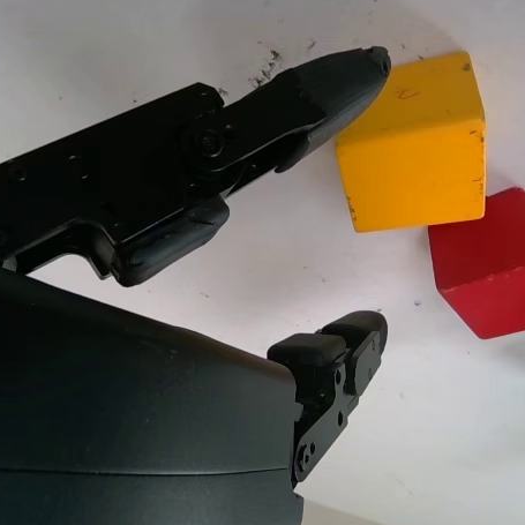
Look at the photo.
The yellow block at pixel <413, 143> has a width of 0.048 m.
